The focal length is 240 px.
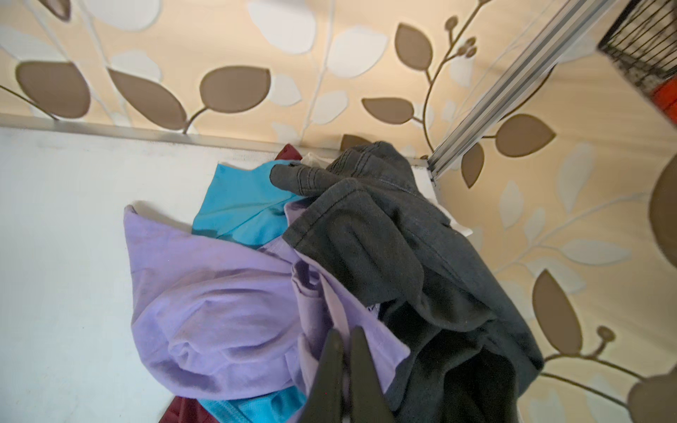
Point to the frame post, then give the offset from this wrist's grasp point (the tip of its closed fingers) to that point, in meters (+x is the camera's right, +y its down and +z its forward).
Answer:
(494, 99), offset (0.259, -0.224, 0.317)

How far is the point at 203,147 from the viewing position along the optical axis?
38.1 cm

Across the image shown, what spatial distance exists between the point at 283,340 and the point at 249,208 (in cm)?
16.3

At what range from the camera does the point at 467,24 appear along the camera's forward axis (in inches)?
12.62

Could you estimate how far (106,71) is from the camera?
0.986 ft

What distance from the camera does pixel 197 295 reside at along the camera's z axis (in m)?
0.231

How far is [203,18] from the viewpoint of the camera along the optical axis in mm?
270

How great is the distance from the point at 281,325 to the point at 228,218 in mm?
152

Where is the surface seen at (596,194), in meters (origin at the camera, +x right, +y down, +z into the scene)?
(0.324, -0.014, 0.307)

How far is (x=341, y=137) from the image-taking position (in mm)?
461

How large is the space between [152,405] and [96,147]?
0.321 meters

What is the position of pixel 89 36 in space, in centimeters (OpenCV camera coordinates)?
(-29.0, -17.9, 26.9)

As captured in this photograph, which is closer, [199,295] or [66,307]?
[199,295]

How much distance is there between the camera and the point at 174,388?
8.56 inches

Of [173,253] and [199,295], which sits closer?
[199,295]

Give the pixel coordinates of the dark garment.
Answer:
(403, 256)

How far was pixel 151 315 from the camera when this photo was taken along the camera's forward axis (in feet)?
0.755

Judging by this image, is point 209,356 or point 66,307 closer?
point 209,356

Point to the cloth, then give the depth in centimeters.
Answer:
(219, 311), 22.5 centimeters

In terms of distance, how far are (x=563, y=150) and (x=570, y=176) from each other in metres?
0.037

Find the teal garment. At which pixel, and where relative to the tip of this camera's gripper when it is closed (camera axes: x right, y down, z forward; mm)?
(242, 209), offset (-138, -46, 223)
